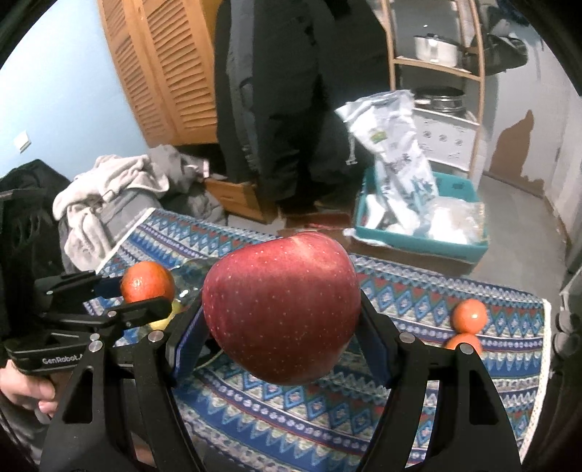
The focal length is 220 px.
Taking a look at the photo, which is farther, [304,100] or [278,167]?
[278,167]

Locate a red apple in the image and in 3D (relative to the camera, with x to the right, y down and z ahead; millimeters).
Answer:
[282, 309], at (0, 24, 70)

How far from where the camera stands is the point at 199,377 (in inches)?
12.04

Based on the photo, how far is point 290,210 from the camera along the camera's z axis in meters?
0.956

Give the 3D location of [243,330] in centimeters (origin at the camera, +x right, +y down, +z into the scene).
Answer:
(-1.3, 3.3, 7.2)

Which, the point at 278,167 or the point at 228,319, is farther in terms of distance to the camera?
the point at 278,167

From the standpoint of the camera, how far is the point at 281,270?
0.245 ft

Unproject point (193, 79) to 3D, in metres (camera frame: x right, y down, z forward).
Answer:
(-0.321, -0.566, 0.627)

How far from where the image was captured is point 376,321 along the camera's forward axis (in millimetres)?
77

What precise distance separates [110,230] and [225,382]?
611 mm

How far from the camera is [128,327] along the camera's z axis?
11.5 cm

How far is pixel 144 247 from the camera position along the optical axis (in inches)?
22.31

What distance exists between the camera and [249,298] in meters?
0.072

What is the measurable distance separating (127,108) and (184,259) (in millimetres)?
1096

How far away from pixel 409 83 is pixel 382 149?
0.528m

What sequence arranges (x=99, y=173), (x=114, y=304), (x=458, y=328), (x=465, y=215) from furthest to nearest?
(x=99, y=173) → (x=114, y=304) → (x=465, y=215) → (x=458, y=328)

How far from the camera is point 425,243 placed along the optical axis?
16.76 inches

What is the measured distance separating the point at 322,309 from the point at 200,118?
0.907m
